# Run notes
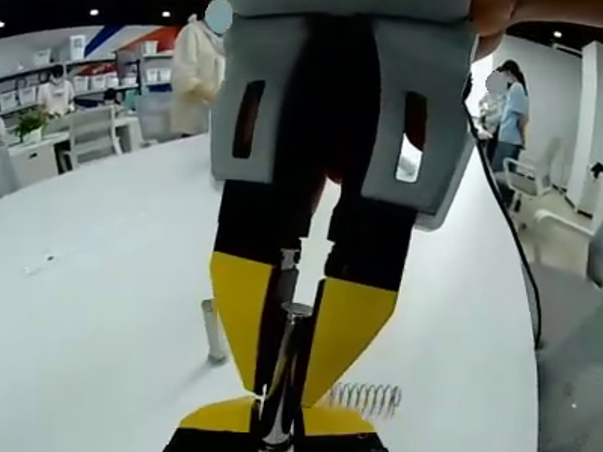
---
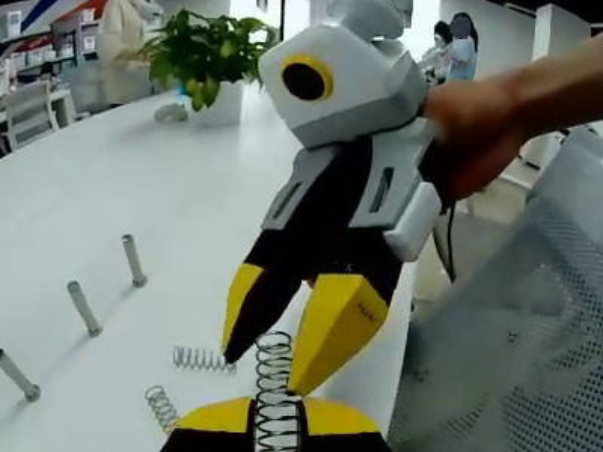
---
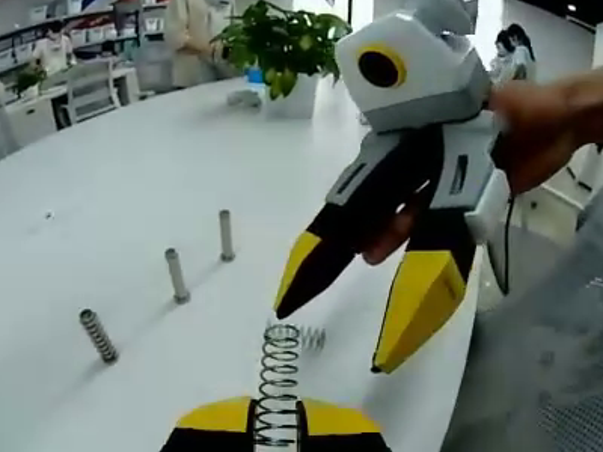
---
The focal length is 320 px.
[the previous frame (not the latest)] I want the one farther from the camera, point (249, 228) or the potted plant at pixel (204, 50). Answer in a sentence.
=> Between point (249, 228) and the potted plant at pixel (204, 50), the more distant from the lens is the potted plant at pixel (204, 50).
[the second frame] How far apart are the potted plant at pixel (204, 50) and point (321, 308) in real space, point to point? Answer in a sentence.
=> The potted plant at pixel (204, 50) and point (321, 308) sit about 736 mm from each other.
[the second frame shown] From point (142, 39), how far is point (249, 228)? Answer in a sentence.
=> Going straight from point (142, 39) to point (249, 228) covers 1429 mm.
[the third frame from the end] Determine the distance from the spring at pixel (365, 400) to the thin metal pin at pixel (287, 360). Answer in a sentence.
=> The estimated distance from the thin metal pin at pixel (287, 360) to the spring at pixel (365, 400) is 145 mm.
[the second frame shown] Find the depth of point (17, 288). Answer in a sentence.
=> The range from the camera to point (17, 288) is 262 mm.
